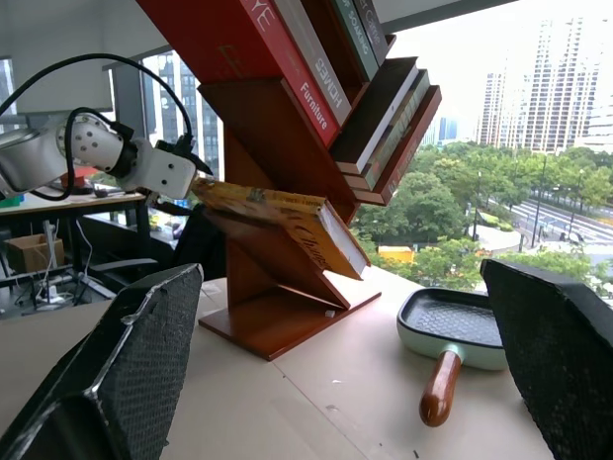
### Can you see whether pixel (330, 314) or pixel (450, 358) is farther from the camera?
pixel (330, 314)

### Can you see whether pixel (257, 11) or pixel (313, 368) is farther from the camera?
pixel (313, 368)

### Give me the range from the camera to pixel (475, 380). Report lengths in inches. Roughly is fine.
roughly 18 inches

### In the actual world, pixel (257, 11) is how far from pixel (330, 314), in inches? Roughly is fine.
roughly 17 inches

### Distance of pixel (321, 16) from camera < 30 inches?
yes

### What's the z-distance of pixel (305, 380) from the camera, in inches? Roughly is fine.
roughly 18 inches

